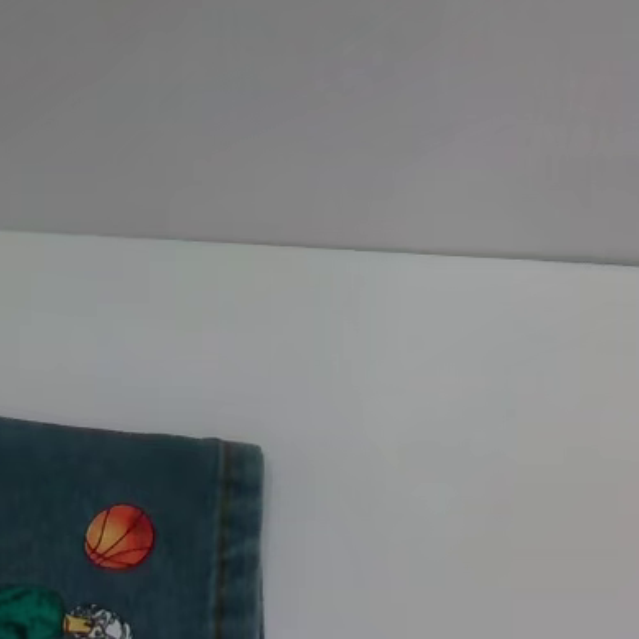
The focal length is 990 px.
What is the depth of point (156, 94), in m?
0.45
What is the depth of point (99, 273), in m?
0.50
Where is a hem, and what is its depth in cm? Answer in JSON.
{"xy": [239, 542], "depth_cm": 37.9}
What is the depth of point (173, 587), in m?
0.37
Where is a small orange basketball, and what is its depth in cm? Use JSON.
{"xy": [122, 534], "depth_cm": 38.2}
